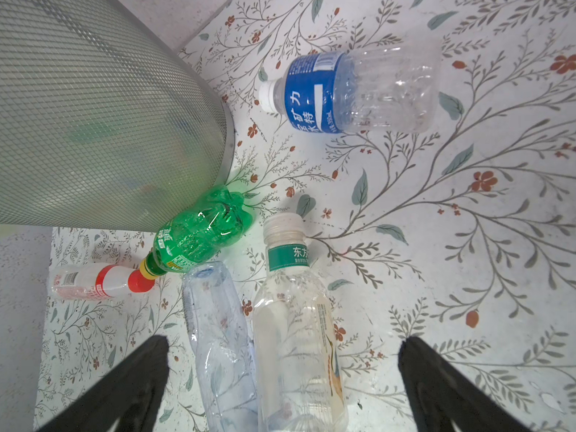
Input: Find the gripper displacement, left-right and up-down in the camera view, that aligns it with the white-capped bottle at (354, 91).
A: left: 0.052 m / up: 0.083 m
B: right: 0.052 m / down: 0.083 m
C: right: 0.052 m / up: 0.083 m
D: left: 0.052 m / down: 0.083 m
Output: C
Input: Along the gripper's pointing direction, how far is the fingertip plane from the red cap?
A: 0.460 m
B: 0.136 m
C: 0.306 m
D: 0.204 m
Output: D
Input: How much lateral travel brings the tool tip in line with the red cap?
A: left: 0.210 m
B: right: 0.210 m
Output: A
